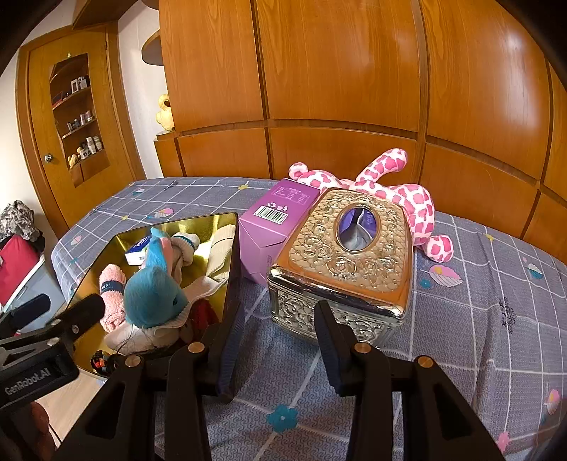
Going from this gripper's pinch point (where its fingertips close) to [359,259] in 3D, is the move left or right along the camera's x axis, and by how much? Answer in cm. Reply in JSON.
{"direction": "right", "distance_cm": 6.5}

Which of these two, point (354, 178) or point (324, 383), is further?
point (354, 178)

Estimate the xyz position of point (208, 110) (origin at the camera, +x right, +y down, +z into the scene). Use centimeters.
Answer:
(-21.6, -42.5, 55.1)

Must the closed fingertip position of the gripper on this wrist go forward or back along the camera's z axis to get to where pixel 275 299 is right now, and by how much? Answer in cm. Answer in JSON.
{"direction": "forward", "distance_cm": 6.4}

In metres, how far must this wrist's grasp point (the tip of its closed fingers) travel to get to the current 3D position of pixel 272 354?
0.116

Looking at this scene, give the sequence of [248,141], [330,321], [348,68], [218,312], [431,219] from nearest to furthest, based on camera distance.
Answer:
1. [330,321]
2. [218,312]
3. [431,219]
4. [348,68]
5. [248,141]

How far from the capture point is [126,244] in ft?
1.239

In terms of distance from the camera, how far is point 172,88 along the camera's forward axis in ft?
1.787

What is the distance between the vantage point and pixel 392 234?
19.1 centimetres

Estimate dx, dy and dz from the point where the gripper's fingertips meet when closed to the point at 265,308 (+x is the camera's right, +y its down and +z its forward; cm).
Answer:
(-1.8, 3.9, 13.6)

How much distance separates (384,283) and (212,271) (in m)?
0.214

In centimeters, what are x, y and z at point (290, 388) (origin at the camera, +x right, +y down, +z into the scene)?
(1.2, 13.8, 18.3)

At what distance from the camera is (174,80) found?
51.6cm

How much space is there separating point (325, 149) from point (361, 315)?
0.450 metres

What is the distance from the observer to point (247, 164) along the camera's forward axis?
61.7 centimetres

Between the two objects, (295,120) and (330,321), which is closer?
(330,321)

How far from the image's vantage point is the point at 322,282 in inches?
6.30

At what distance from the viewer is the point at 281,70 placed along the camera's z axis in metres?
0.396

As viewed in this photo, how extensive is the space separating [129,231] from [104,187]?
1675 millimetres

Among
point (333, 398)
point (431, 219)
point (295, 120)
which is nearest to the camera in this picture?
point (333, 398)

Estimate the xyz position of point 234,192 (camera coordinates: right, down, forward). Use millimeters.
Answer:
(-111, -141, 539)

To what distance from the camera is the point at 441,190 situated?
0.403 m

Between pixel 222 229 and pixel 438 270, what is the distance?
1.203ft

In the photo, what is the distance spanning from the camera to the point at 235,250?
0.925ft

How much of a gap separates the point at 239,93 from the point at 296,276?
551 millimetres

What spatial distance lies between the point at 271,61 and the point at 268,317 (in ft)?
1.815

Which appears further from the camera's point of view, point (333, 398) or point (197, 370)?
point (333, 398)
